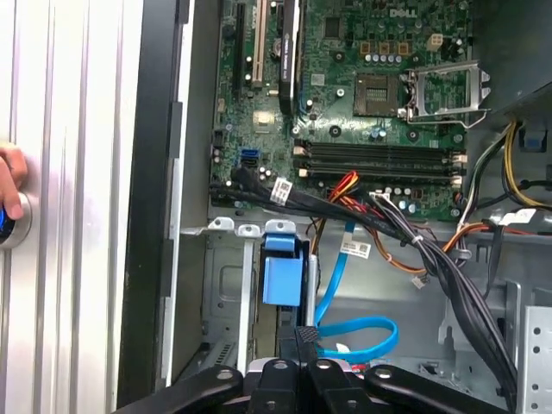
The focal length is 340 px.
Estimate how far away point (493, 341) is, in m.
0.221
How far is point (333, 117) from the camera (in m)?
0.338
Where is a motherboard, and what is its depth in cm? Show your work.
Position in the image: (336, 86)
Endpoints: (217, 90), (477, 112)
Size in pixels = √((477 − 217)² + (112 − 90)²) = 261 px
True size ≈ 24.5 cm
Distance from the camera = focal length × true size ÷ size in pixels = 340 × 24.5 ÷ 261 = 31.9 cm
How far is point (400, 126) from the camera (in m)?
0.334
